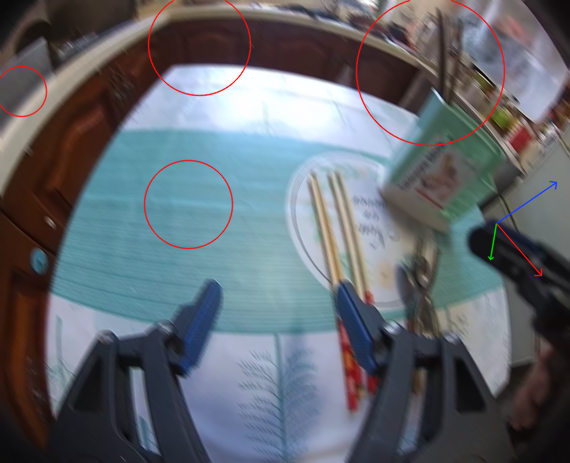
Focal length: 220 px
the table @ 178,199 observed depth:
20 centimetres.
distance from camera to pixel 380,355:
6 centimetres.
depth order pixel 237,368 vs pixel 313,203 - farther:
Pixel 313,203.
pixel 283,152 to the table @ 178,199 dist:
13 centimetres.
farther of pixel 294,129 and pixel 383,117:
Pixel 383,117.
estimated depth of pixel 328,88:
38 centimetres.
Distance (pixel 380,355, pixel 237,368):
12 centimetres.
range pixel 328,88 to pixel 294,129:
20 centimetres.
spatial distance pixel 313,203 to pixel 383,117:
30 centimetres.
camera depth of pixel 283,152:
25 centimetres.
